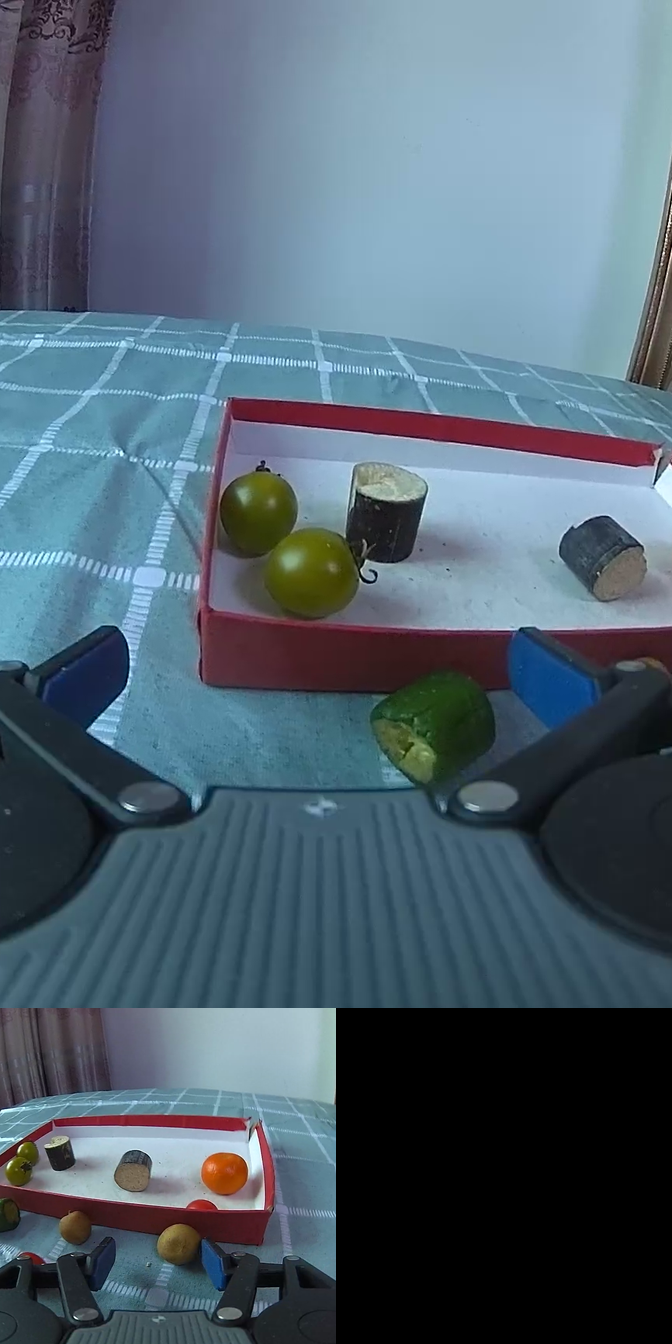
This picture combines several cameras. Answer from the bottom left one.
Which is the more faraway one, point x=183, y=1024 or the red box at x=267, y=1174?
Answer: point x=183, y=1024
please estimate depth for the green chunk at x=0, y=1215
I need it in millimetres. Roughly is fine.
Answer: 188 mm
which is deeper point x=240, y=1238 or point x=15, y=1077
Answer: point x=15, y=1077
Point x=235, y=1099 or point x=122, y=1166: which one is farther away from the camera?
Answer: point x=235, y=1099
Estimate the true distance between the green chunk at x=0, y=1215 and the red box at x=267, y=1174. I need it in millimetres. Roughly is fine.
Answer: 252 mm
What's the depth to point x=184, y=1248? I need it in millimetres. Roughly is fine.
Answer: 157 mm
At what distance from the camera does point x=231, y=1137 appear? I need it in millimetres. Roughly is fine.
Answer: 326 mm
